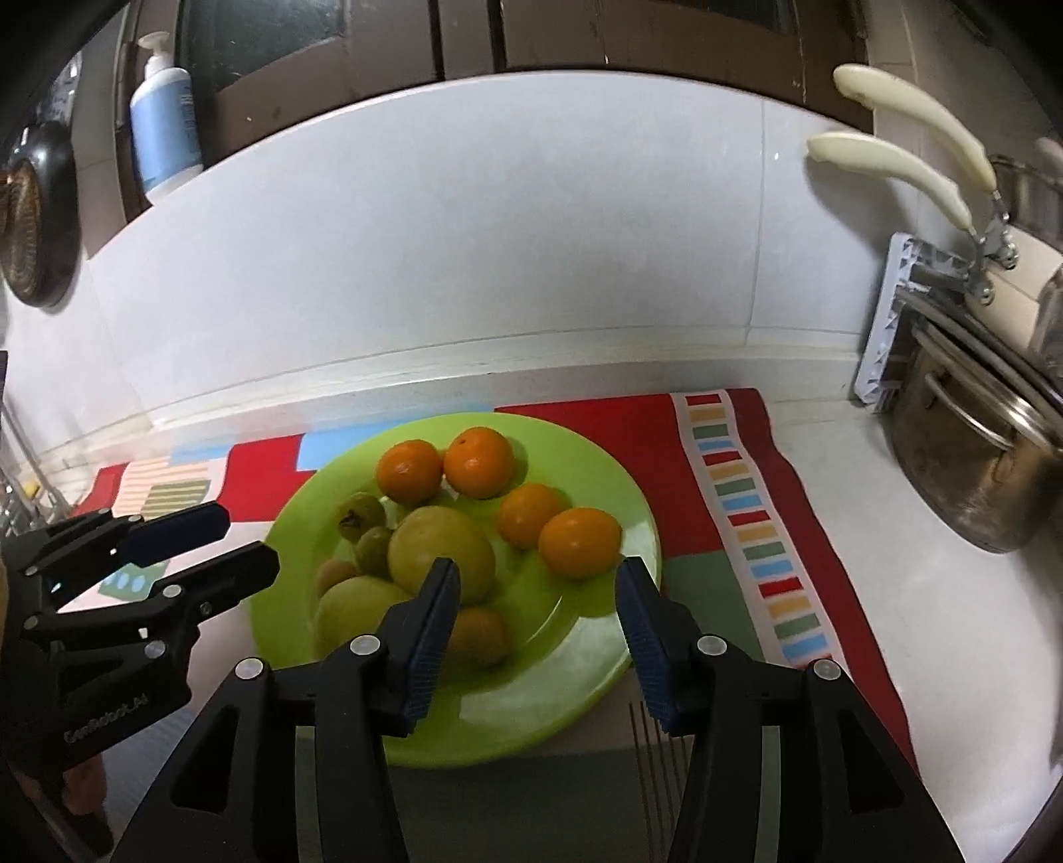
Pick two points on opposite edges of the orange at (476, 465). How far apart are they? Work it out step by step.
Physical size ≈ 4.0 cm
Edges: (458, 491), (500, 435)
Size in pixels = √((500 − 458)² + (491 − 435)²) = 70 px
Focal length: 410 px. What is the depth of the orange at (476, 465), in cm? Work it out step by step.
Distance = focal length × physical size / size in pixels = 410 × 4.0 / 70 = 23.4 cm
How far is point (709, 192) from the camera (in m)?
0.21
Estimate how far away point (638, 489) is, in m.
0.21
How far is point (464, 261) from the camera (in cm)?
24.3
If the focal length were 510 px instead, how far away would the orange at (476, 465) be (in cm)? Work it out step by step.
Distance = focal length × physical size / size in pixels = 510 × 4.0 / 70 = 29.1 cm
